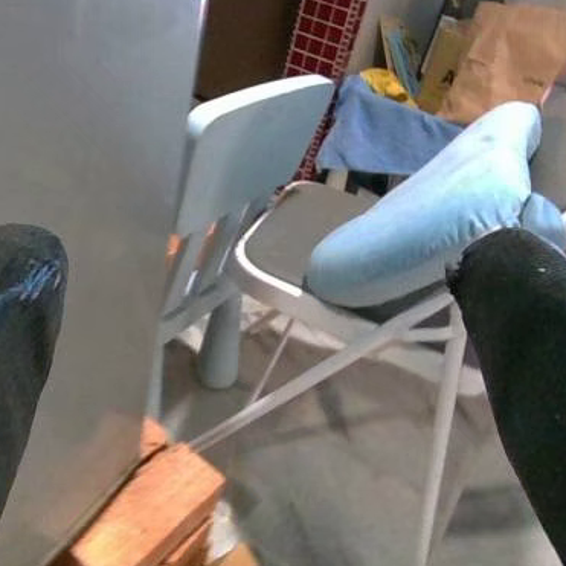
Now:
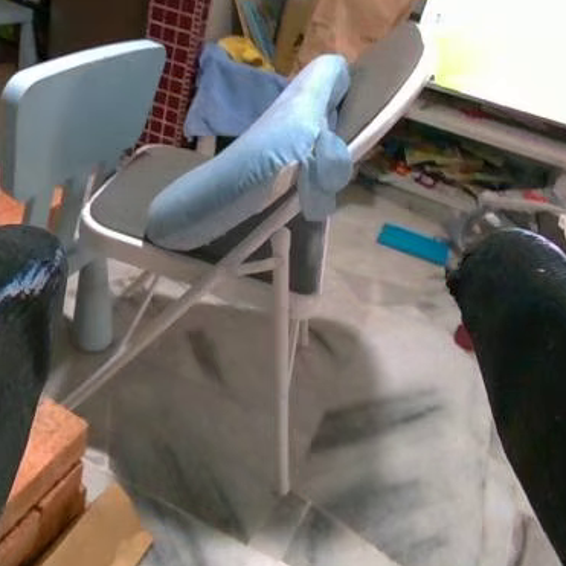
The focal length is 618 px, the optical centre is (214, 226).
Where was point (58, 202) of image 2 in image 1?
[209, 238]
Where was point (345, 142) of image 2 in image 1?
[559, 210]
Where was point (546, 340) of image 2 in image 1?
on the gripper
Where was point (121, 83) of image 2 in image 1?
[289, 118]
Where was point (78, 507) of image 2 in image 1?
[200, 562]
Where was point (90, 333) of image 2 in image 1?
[216, 370]
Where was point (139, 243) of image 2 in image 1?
[297, 291]
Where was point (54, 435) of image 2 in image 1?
[189, 488]
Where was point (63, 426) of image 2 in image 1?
[198, 479]
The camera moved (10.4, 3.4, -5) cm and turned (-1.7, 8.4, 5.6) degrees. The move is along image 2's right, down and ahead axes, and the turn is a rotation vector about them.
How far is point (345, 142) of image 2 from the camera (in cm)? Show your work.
Match in image 1: (559, 210)
Lens distortion: small
Corrected for the turn = (559, 210) rotated by (1.7, -8.4, -5.6) degrees = (445, 166)
Disparity in x = 445 - 345 = 100 px
Pixels from centre = 445 - 214 = 231 px
Depth = (focal length · move right - pixels from centre · move ahead) / disparity = (618 · 10.4 - 231 · (-5)) / 100 = (6427.2 - (-1155)) / 100 = 7582.2 / 100 = 75.8 cm
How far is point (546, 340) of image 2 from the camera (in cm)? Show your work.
Match in image 1: it moves with the camera, so can't triangulate
Estimated depth ≈ 7.6 cm
